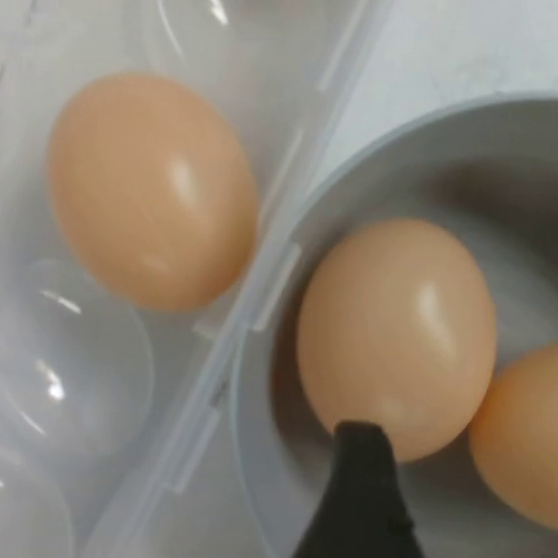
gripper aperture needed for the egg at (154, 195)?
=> 5.5 cm
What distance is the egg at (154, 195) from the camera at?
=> Roughly 17.1 cm from the viewpoint.
